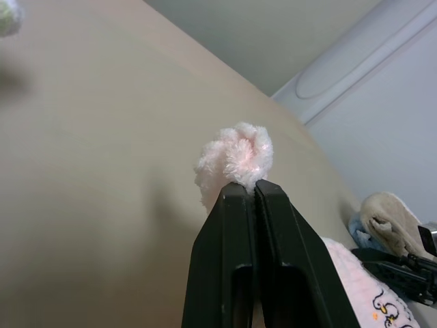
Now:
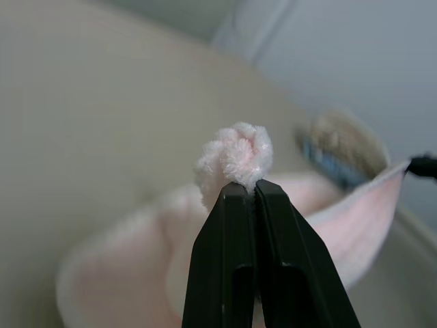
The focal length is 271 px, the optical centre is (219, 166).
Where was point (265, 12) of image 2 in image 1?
[328, 82]
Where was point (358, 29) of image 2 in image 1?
[419, 119]
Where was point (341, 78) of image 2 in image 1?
[390, 162]
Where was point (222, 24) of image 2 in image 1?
[283, 82]
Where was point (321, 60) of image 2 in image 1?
[374, 139]
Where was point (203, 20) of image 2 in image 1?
[268, 74]
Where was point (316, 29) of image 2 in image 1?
[375, 109]
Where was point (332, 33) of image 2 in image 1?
[390, 116]
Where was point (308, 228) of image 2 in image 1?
on the gripper
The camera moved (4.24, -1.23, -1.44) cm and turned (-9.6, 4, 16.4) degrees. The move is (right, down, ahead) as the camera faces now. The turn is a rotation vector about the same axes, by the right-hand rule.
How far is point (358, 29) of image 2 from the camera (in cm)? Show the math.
In image 1: (419, 119)
Lens distortion: small
Without the rotation = (419, 119) rotated by (9.6, -4, -16.4) degrees = (375, 20)
Disparity in x = 375 - 358 = 17 px
Pixels from centre = 375 - 219 = 156 px
Depth = (focal length × move right - pixels from centre × move ahead) / disparity = (271 × 4.24 - 156 × (-1.44)) / 17 = (1149.04 - (-224.64)) / 17 = 1373.68 / 17 = 80.8 cm
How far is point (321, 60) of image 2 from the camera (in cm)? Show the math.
In image 1: (374, 139)
Lens distortion: small
Without the rotation = (374, 139) rotated by (9.6, -4, -16.4) degrees = (336, 53)
Disparity in x = 336 - 321 = 15 px
Pixels from centre = 336 - 219 = 117 px
Depth = (focal length × move right - pixels from centre × move ahead) / disparity = (271 × 4.24 - 117 × (-1.44)) / 15 = (1149.04 - (-168.48)) / 15 = 1317.52 / 15 = 87.8 cm
